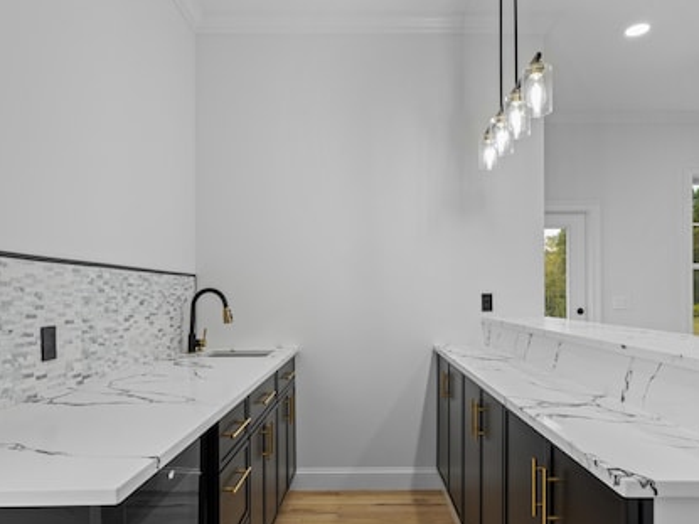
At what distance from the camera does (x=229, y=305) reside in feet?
11.5

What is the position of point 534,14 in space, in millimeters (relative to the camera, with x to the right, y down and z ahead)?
(1051, -1395, 3450)

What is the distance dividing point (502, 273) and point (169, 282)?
1859mm

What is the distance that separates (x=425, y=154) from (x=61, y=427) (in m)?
2.64

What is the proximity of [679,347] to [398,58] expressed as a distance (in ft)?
8.54

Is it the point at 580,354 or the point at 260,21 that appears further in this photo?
the point at 260,21

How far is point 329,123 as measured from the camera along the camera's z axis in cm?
358

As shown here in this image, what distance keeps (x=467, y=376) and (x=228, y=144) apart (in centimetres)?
202

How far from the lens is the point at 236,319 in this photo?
3500mm

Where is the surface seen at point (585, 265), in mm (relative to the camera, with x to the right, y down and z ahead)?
(2112, 34, 5300)

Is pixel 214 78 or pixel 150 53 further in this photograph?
pixel 214 78

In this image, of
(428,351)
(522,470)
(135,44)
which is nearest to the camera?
(522,470)

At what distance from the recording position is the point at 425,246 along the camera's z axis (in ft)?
11.5

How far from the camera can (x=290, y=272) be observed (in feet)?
11.6

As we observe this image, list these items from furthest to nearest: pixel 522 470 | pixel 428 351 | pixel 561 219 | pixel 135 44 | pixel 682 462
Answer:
pixel 561 219 > pixel 428 351 > pixel 135 44 > pixel 522 470 > pixel 682 462

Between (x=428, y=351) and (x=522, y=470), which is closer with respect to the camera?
(x=522, y=470)

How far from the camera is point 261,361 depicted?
2.68 meters

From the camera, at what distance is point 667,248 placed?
204 inches

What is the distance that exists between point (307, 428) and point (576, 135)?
358 cm

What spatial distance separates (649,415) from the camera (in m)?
1.50

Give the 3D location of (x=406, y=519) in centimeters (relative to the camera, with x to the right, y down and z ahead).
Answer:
(29, 131, 295)

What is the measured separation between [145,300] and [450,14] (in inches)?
91.3

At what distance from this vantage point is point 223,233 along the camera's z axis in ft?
11.6
